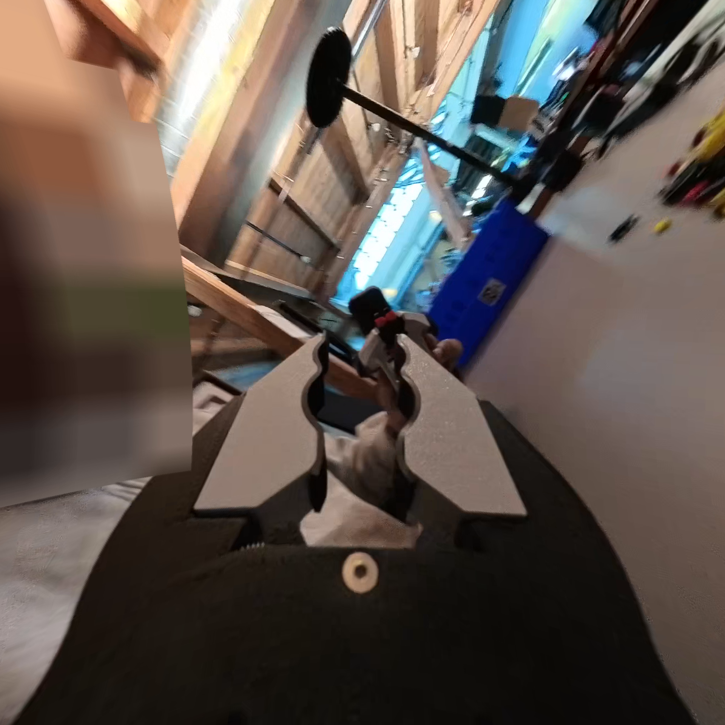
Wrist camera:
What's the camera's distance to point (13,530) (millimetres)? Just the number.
207
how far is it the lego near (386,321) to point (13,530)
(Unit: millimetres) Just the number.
294
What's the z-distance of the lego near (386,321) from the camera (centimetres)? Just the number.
22.2
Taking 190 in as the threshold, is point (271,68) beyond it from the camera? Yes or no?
no
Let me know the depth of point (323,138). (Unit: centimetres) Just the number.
435.2
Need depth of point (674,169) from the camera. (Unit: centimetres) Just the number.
23.4
